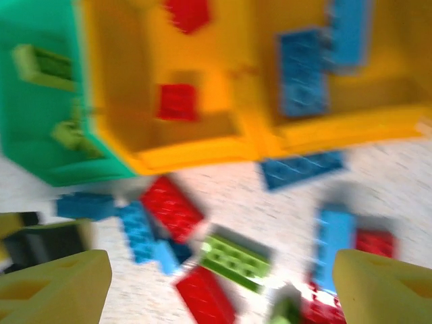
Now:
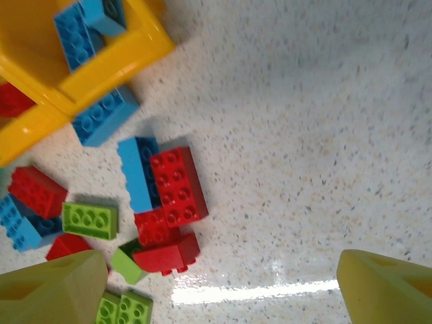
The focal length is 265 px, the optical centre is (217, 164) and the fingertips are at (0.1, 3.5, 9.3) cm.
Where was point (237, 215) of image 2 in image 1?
out of view
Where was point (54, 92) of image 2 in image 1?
[272, 134]
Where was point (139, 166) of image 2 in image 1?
[345, 238]
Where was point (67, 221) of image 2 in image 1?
[203, 253]
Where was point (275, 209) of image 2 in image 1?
out of view
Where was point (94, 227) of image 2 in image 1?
[239, 272]
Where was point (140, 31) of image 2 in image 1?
[425, 106]
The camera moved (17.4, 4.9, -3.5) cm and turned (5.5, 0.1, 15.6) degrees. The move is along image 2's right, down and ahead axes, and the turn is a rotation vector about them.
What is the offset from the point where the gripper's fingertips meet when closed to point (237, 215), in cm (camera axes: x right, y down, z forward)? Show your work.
Match in image 1: out of view, so can't triangulate
Depth by eye ~ 22.6 cm
Right of the camera = (x - centre x) * depth / focal length = (237 - 217) * 22.6 / 265 = 1.7 cm
Down from the camera = (y - centre y) * depth / focal length = (215 - 164) * 22.6 / 265 = 4.3 cm
Offset = (right, down, depth) - fingertips = (1.7, 4.3, 22.6) - (0.1, 3.5, 9.3) = (1.6, 0.8, 13.3) cm
Between the fingers? no
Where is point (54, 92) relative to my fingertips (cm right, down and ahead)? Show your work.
Match in image 1: (272, 134)
Lens distortion: small
With the camera's turn undone = (272, 134) rotated by (-5.5, -0.1, -15.6) degrees = (264, 146)
Parallax in x = 264 - 54 = 210 px
Pixels from centre = 264 - 217 = 47 px
Depth = (focal length * move right - pixels from centre * move ahead) / parallax = (265 * 17.4 - 47 * (-3.5)) / 210 = (4611 - (-164.5)) / 210 = 4775.5 / 210 = 22.7 cm
Right of the camera ~ -14.1 cm
Down from the camera ~ -6.3 cm
Offset = (right, down, depth) - fingertips = (-14.1, -6.3, 22.7) - (0.1, 3.5, 9.3) = (-14.2, -9.8, 13.4) cm
Between the fingers? no
